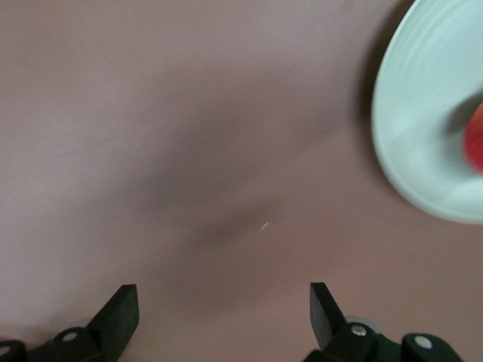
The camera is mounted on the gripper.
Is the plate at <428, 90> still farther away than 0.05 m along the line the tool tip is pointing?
yes
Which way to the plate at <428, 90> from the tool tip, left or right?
right
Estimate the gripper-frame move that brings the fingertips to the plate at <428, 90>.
0.170 m to the right, 0.127 m up and 0.098 m forward
